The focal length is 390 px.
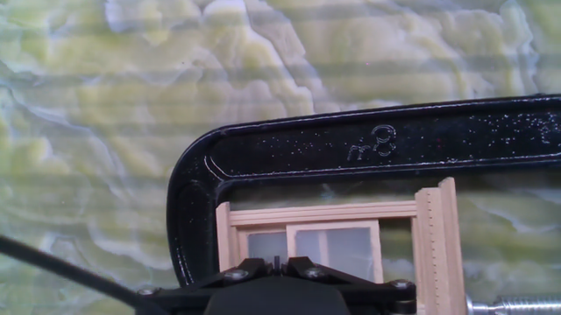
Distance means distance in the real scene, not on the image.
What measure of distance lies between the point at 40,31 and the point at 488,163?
13.59 inches

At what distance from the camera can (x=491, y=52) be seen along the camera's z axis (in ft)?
0.824

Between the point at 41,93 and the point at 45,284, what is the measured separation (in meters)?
0.153

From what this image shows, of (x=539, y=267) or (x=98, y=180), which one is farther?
(x=98, y=180)

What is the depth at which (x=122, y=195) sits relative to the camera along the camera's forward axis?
30.3 centimetres

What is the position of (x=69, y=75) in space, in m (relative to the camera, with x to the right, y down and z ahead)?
(-0.169, -0.062, 0.315)

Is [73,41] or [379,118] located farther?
[73,41]

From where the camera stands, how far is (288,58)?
27.9 centimetres

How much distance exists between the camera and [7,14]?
0.328 meters

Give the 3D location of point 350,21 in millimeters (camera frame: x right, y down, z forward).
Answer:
(46, -91, 271)

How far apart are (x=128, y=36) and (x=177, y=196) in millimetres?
132

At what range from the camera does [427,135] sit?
0.246m

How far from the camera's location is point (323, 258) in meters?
0.256

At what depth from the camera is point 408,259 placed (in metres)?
0.257

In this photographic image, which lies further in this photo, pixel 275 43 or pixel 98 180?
pixel 98 180

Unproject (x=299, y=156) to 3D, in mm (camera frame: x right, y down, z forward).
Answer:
(11, 1, 263)

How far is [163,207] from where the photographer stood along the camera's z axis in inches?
11.63

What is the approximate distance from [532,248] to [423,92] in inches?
4.59

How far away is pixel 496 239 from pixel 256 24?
0.701 ft

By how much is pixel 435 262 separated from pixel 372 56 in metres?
0.137

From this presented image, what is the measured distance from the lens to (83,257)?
30.7 centimetres
